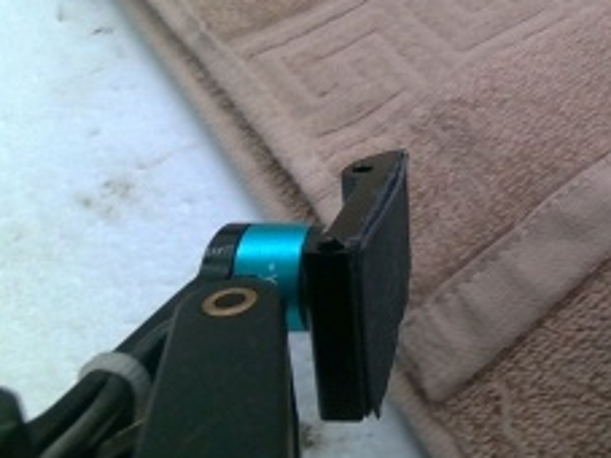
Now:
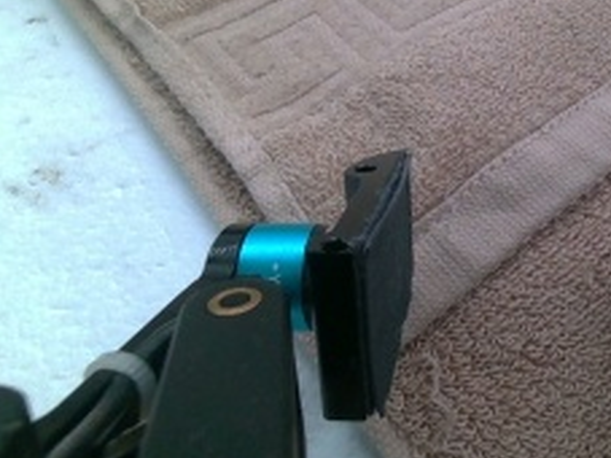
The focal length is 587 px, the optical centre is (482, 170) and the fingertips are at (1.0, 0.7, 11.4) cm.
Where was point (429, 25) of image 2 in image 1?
[490, 47]
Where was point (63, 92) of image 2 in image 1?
[130, 104]
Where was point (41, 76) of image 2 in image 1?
[109, 88]
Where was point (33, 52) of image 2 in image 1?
[100, 63]
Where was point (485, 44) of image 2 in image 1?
[550, 68]
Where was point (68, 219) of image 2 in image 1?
[138, 233]
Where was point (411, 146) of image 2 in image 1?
[477, 172]
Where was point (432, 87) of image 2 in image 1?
[498, 112]
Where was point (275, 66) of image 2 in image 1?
[339, 84]
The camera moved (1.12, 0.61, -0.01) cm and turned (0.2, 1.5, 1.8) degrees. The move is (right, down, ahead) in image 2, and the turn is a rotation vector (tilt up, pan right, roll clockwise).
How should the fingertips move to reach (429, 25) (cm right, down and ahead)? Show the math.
In image 1: (490, 47)
Lens distortion: small
Without the rotation = (490, 47) rotated by (-0.2, -1.5, -1.8) degrees = (471, 49)
Parallax in x = 471 - 429 = 42 px
Pixels from centre = 471 - 482 = -11 px
Depth = (focal length · move right - pixels from centre · move ahead) / parallax = (587 · 1.12 - (-11) · (-0.01)) / 42 = (657.44 - 0.11) / 42 = 657.33 / 42 = 15.7 cm
Right of the camera = (x - centre x) · depth / focal length = (429 - 482) · 15.7 / 587 = -1.4 cm
Down from the camera = (y - centre y) · depth / focal length = (25 - 170) · 15.7 / 587 = -3.9 cm
From the fingertips = (right, down, depth) - fingertips = (-1.4, -3.9, 15.7) - (1.0, 0.7, 11.4) = (-2.4, -4.6, 4.3) cm
Would closing now pinch that exact spot? no
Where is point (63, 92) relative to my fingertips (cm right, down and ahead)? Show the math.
In image 1: (130, 104)
Lens distortion: small
Without the rotation = (130, 104) rotated by (-0.2, -1.5, -1.8) degrees = (107, 117)
Parallax in x = 107 - 63 = 44 px
Pixels from centre = 107 - 482 = -375 px
Depth = (focal length · move right - pixels from centre · move ahead) / parallax = (587 · 1.12 - (-375) · (-0.01)) / 44 = (657.44 - 3.75) / 44 = 653.69 / 44 = 14.9 cm
Right of the camera = (x - centre x) · depth / focal length = (63 - 482) · 14.9 / 587 = -10.6 cm
Down from the camera = (y - centre y) · depth / focal length = (92 - 170) · 14.9 / 587 = -2.0 cm
From the fingertips = (right, down, depth) - fingertips = (-10.6, -2.0, 14.9) - (1.0, 0.7, 11.4) = (-11.6, -2.7, 3.5) cm
Would closing now pinch that exact spot? no
